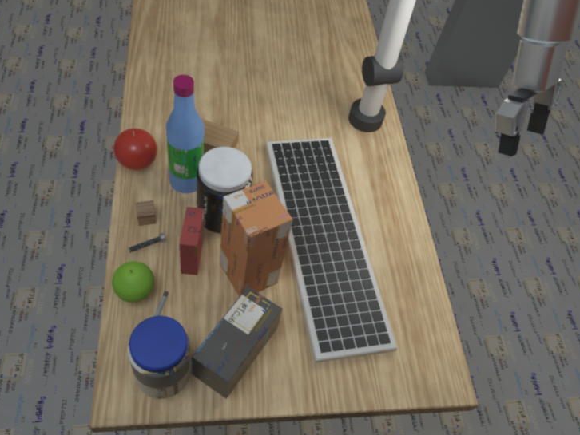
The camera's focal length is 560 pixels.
**please estimate depth for the block at x=145, y=213
[m]**
0.919 metres

**Of the two, the spot at x=157, y=140 and the box at x=236, y=342, which is closest to the camera?**
the box at x=236, y=342

**What distance separates the box at x=236, y=342 from the bottle at x=184, y=136 (m)?**
0.327 metres

**The bottle at x=184, y=136 or the spot at x=20, y=339: which one is nearer the camera?**
the bottle at x=184, y=136

**When you look at this photo, can you tell me which of the two, the spot at x=19, y=307 or the spot at x=79, y=30, is positioned farther away from the camera that took it?**
the spot at x=79, y=30

**Please tell me the depth of the spot at x=148, y=313 as seen from the camera. [m]**
0.853 metres

**Does the spot at x=232, y=168 appear closer to the camera than the spot at x=156, y=329 in this picture?**
no

